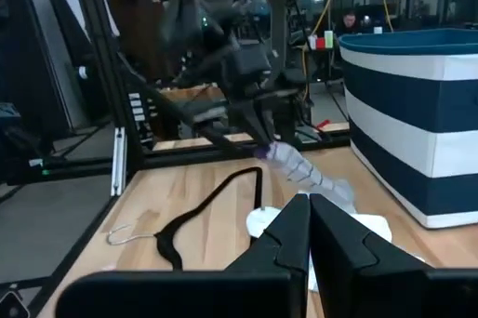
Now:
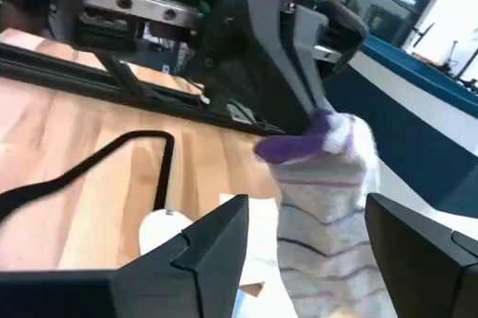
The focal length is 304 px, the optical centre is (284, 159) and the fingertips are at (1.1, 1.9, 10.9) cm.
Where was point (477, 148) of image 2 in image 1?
[433, 74]
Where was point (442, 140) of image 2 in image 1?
[409, 81]
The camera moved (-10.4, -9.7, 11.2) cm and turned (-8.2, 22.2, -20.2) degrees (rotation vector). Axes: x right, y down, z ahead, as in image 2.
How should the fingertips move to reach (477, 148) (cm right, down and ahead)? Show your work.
Match in image 1: (433, 74)
Lens distortion: small
With the camera's turn undone = (433, 74) rotated by (8.2, -22.2, 20.2) degrees = (335, 72)
Parallax in x = 335 - 477 = -142 px
Pixels from centre = 335 - 284 = 51 px
Depth = (focal length * move right - pixels from centre * move ahead) / parallax = (304 * (-10.4) - 51 * 11.2) / (-142) = (-3161.6 - 571.2) / (-142) = -3732.8 / (-142) = 26.3 cm
Right of the camera ~ 16.9 cm
Down from the camera ~ -1.0 cm
Offset = (right, down, depth) - fingertips = (16.9, -1.0, 26.3) - (1.1, 1.9, 10.9) = (15.8, -2.9, 15.4) cm
If I closed now, would that point be between the fingertips? no
